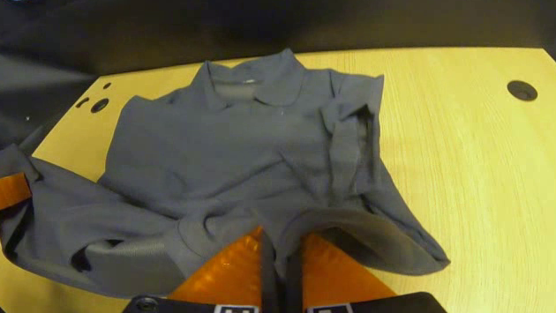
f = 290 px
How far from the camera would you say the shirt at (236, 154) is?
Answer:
32.2 cm
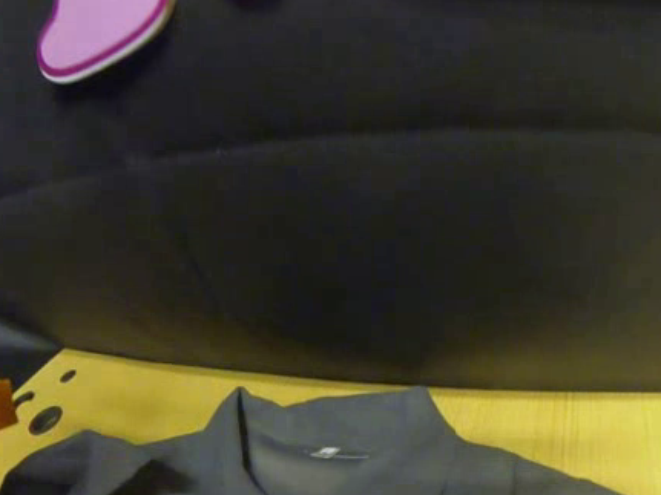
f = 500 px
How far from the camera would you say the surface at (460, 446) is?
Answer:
30.0 cm
